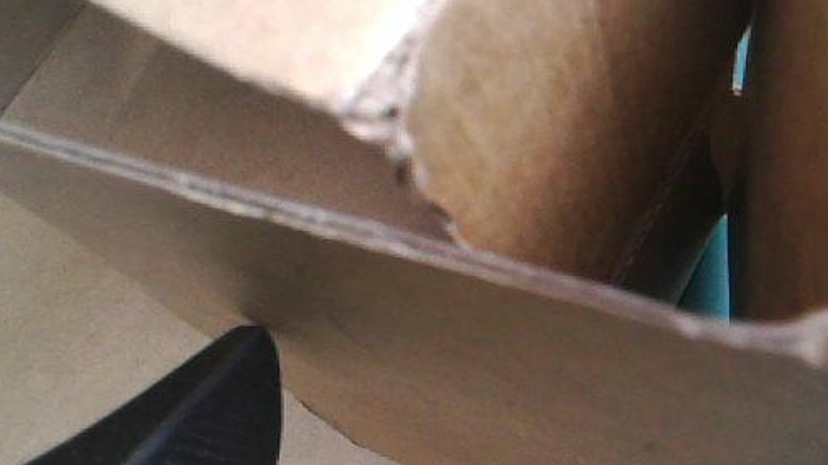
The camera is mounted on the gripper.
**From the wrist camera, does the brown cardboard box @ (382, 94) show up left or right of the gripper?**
I'd say left.

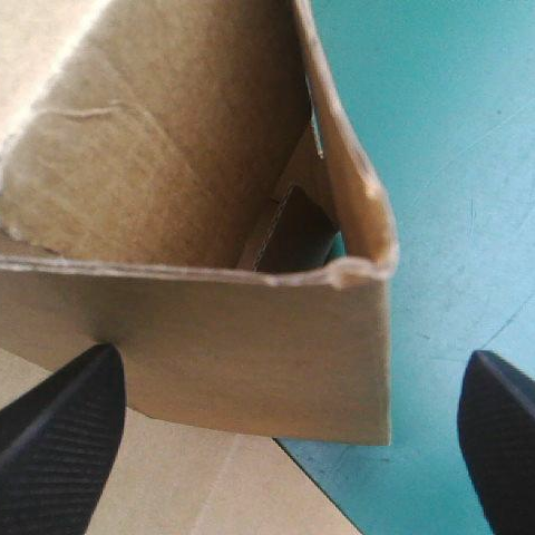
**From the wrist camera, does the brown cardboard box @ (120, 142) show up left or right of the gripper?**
I'd say left.

